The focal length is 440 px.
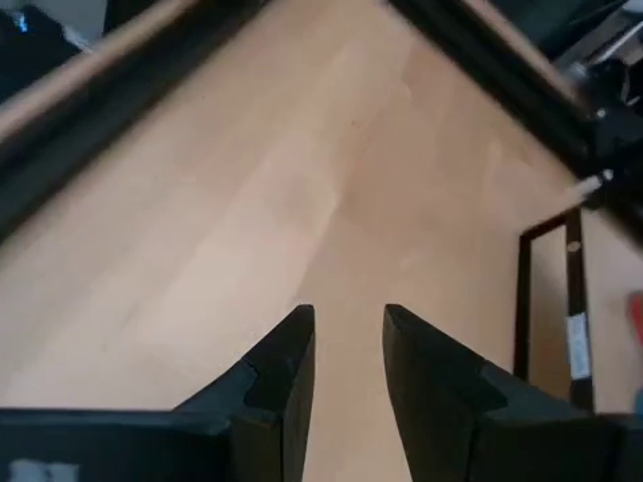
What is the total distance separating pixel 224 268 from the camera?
18.1 cm

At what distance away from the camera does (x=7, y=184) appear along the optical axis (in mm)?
136

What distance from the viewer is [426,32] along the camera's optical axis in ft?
1.224

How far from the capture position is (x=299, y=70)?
265 millimetres

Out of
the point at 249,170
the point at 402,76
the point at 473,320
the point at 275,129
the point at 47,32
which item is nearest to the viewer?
the point at 249,170

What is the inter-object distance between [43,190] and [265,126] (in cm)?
11.5

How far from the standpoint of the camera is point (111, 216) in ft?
0.540

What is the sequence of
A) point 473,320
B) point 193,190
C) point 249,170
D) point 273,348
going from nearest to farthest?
point 273,348
point 193,190
point 249,170
point 473,320

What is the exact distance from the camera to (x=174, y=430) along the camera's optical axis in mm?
35

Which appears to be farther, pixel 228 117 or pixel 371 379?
pixel 228 117

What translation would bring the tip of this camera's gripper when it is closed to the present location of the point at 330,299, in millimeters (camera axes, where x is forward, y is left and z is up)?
(95, 2, -7)

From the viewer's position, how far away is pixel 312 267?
20.7 cm

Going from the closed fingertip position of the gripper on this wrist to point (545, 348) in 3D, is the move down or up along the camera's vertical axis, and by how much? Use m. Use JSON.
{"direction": "down", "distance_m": 0.043}

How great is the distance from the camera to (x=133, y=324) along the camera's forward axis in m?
0.152

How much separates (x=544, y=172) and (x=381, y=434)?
29.8 centimetres

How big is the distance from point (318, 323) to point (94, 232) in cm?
9.9

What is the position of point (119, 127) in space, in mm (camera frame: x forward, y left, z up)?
(182, 86, 48)

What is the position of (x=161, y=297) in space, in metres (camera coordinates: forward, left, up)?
(0.162, 0.061, -0.022)

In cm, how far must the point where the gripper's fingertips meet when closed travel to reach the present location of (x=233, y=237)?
9.5

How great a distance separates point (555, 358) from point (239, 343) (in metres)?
0.186

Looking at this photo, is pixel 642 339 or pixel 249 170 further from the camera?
pixel 642 339

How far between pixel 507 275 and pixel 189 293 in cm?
21.3

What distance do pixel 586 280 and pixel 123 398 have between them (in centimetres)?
24.0

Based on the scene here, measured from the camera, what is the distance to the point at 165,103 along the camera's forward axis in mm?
200

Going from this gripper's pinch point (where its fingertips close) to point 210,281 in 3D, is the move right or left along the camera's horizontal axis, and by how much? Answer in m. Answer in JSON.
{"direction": "left", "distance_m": 0.052}

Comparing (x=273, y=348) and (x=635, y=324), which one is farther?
(x=635, y=324)

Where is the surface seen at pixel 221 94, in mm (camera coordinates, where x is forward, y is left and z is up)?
(222, 52, 76)
